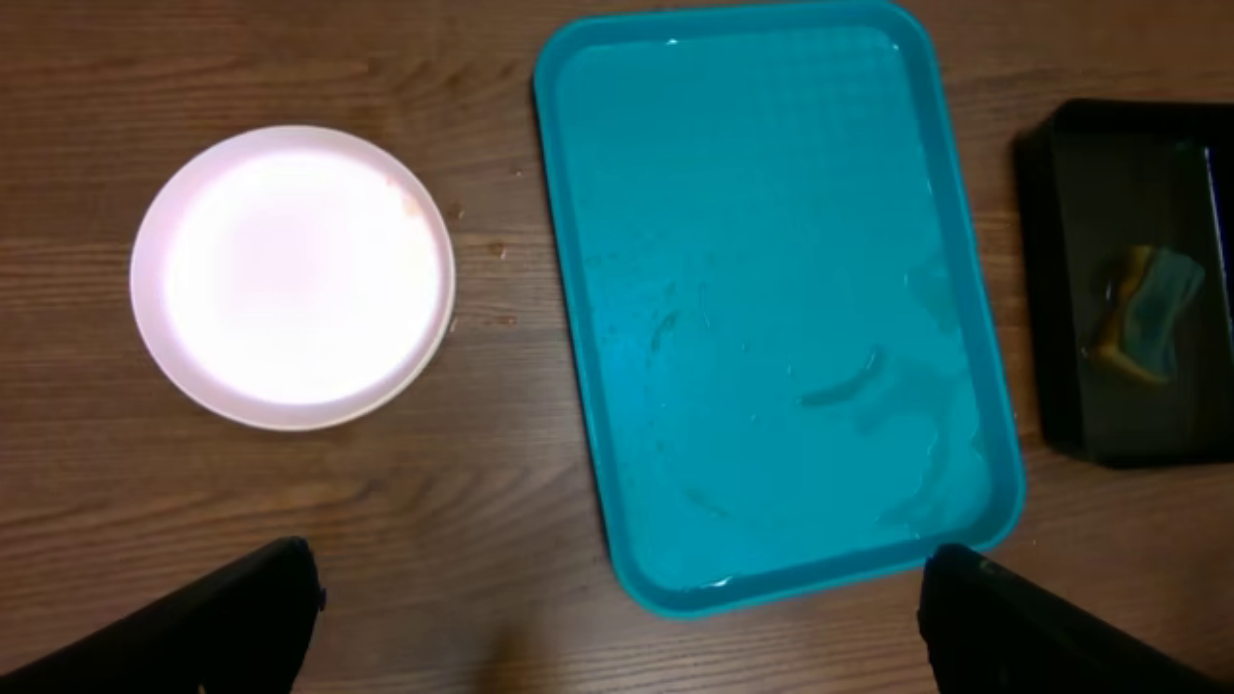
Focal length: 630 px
Is the plates more than 440 mm in width? Yes or no?
no
How far is the turquoise tray at pixel (772, 290) from me, looking through this camera? No need to be exact.
448 mm
Which is closer: the plates, the narrow black tray at pixel (1138, 309)?
the plates
